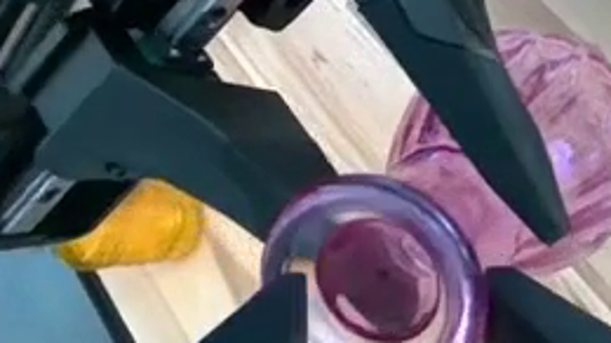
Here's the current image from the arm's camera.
Which is nearer in depth, the spot at pixel (358, 280) or the spot at pixel (466, 22)? the spot at pixel (358, 280)
Depth of the spot at pixel (565, 132) from the viewer? Round it. ~17 cm
Next, the distance between the spot at pixel (565, 132) and the spot at pixel (358, 280). Round it. ~9 cm
For my depth test, please say which of the spot at pixel (466, 313) and the spot at pixel (388, 83) is the farther object. the spot at pixel (388, 83)
Looking at this photo, what's the depth of the spot at pixel (346, 128)? Round it. ~50 cm
Give me the depth of the spot at pixel (341, 41). Round it. ~51 cm
